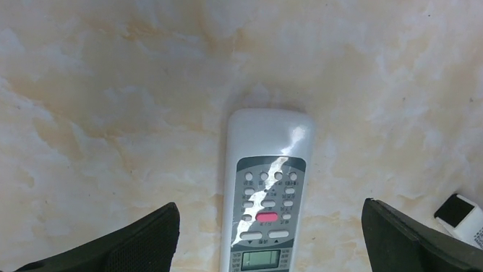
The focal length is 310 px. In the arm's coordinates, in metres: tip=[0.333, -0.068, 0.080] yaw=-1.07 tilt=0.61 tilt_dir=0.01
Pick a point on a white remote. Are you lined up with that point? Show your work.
White remote: pixel (270, 133)
Going straight down, the gripper lands at: (250, 175)
Error right in the image ~ 0.013 m
Error up in the image ~ 0.025 m
Image right, in the arm's axes = (cos(yaw), sin(yaw)) = (cos(-1.07), sin(-1.07)) = (0.480, -0.877)
Image up, in the arm's axes = (-sin(yaw), cos(yaw)) = (0.877, 0.480)
Move = error right * image right + error up * image up = 0.013 * (0.480, -0.877) + 0.025 * (0.877, 0.480) = (0.028, 0.001) m
New position = tip + move = (0.333, -0.068) + (0.028, 0.001) = (0.361, -0.067) m
Distance to move = sqrt(0.028**2 + 0.001**2) = 0.028 m
Lined up (within 0.02 m)? 0.028 >= 0.02, so no
